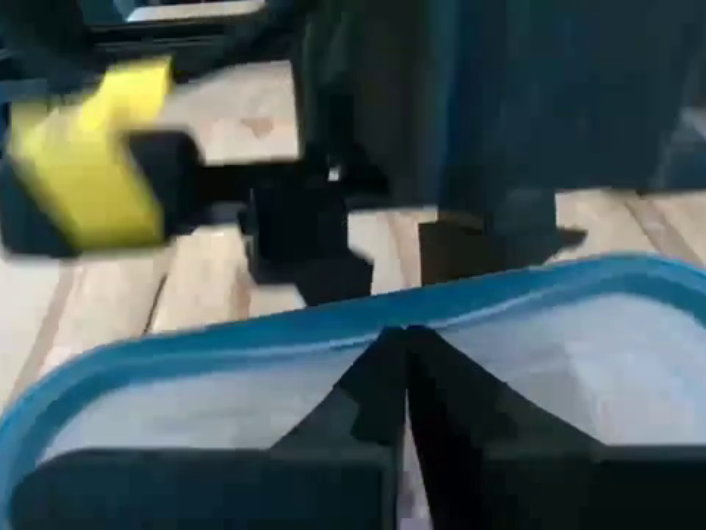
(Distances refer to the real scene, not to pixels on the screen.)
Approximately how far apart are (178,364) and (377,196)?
0.105 meters

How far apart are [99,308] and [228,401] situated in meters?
0.073

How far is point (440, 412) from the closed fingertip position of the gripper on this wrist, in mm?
33

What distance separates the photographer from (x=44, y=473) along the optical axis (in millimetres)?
34

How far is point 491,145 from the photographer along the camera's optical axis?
7.5 cm

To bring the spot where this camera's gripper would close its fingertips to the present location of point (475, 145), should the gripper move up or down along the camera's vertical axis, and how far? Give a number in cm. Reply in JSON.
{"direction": "up", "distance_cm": 3.8}

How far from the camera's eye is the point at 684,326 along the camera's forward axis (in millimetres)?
156

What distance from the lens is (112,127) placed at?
0.268 feet

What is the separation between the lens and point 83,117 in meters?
0.081

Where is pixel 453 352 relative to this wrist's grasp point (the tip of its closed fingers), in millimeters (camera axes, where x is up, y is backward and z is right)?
(3, 21, 6)

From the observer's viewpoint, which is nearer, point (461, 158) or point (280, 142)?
point (461, 158)

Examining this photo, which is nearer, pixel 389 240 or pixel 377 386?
pixel 377 386

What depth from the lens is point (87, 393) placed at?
156 mm

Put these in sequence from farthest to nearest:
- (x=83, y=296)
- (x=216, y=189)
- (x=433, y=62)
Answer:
(x=83, y=296)
(x=216, y=189)
(x=433, y=62)

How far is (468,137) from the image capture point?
2.91 inches

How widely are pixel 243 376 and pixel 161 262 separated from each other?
0.074 meters

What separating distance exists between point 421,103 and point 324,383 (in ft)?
0.329

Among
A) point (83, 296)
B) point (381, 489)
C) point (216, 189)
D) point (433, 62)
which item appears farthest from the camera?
point (83, 296)

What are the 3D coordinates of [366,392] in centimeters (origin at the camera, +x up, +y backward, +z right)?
(-1.9, -7.2, 0.2)

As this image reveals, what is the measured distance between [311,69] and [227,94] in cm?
23.0

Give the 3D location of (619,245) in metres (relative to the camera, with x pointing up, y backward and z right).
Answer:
(0.008, -0.194, 0.110)

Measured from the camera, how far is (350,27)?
0.078 metres

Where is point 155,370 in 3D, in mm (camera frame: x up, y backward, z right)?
(-35, -159, -65)

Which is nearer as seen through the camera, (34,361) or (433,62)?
(433,62)

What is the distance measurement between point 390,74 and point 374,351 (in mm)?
48

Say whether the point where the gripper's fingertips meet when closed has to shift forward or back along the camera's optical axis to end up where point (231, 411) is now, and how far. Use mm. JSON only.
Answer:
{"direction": "forward", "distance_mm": 39}

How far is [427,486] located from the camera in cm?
8.5
